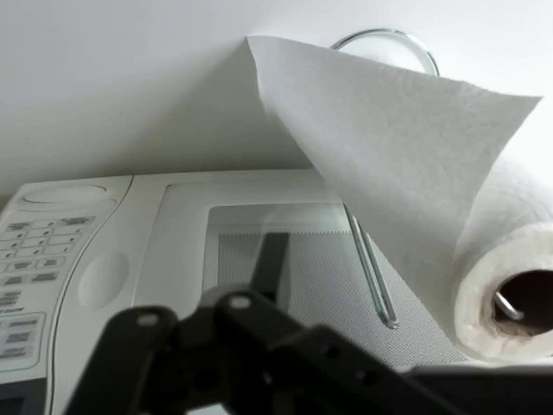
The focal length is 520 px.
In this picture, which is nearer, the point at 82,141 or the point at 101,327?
the point at 101,327

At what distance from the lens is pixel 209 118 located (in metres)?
0.478

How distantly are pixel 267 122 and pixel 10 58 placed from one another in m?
0.213

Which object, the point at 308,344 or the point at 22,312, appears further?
the point at 22,312

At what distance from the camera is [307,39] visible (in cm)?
44.5

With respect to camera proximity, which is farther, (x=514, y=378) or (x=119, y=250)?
(x=119, y=250)

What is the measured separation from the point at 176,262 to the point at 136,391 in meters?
0.283

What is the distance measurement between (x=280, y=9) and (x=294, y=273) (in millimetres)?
220

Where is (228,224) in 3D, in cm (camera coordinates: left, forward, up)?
(3.9, 43.0, -1.4)

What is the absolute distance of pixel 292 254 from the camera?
39.6 centimetres

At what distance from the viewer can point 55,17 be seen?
0.421m

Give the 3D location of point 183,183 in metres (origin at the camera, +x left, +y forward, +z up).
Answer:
(0.081, 0.465, 0.021)

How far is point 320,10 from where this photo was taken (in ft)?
1.418

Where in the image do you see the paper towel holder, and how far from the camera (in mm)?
(374, 269), 374 mm

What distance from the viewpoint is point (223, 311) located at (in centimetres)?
11.4

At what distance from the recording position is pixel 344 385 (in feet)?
0.271

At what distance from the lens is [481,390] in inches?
3.47

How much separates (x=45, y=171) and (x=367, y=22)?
0.318 meters
